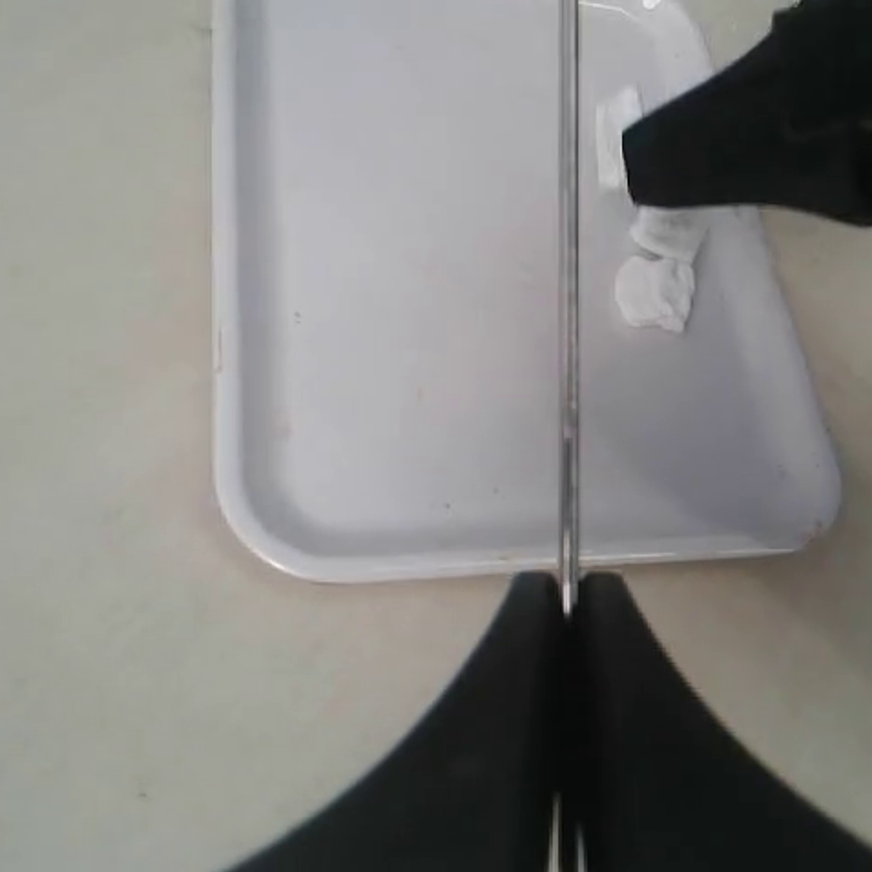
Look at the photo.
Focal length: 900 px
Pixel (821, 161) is 11.0 cm above the table.
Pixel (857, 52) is 14.3 cm above the table.
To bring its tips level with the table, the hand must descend 12.8 cm.
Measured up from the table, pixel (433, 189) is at 0.0 cm.
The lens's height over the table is 24.1 cm.
